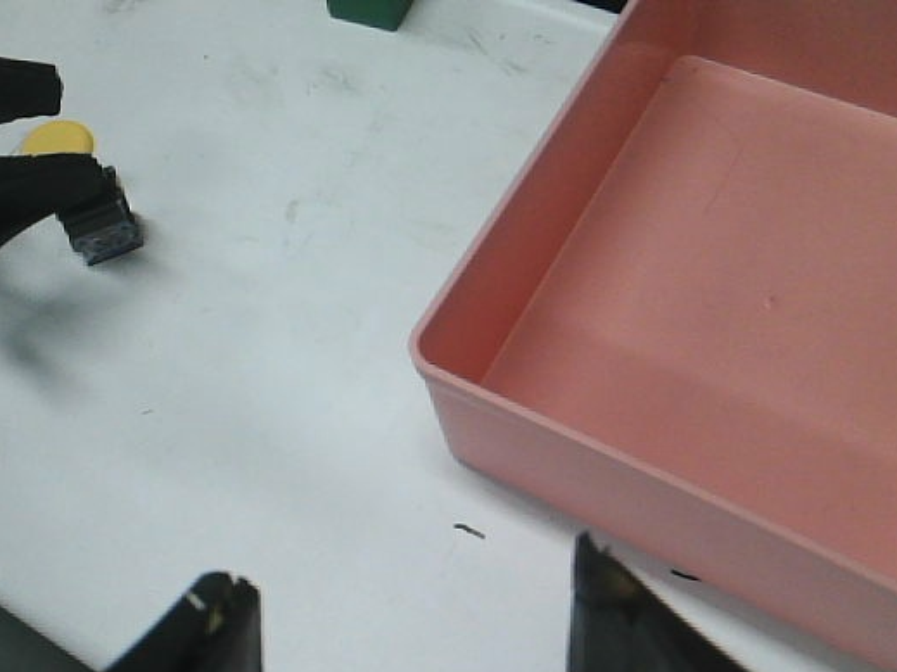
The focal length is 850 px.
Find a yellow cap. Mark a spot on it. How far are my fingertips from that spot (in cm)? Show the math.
Where the fingertips would meet: at (413, 628), depth: about 11.7 cm
Yellow cap: at (57, 137), depth: about 42.9 cm
Ahead = object depth - fingertip depth = 42.9 - 11.7 = 31.2 cm
Right of the fingertips: about -17.0 cm
Down from the fingertips: about -16.1 cm
Total distance = sqrt(ahead^2 + right^2 + down^2) = sqrt(31.2^2 + (-17.0)^2 + (-16.1)^2) = 39.0 cm
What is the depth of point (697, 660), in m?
0.084
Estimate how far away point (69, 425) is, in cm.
44.1
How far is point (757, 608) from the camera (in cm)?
36.8
